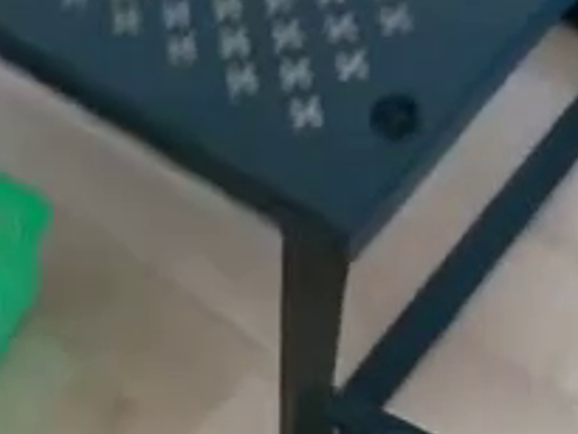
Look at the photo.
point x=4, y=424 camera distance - 310 mm
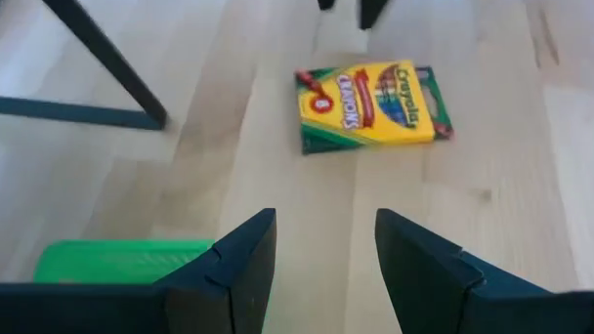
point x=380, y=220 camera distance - 101 mm
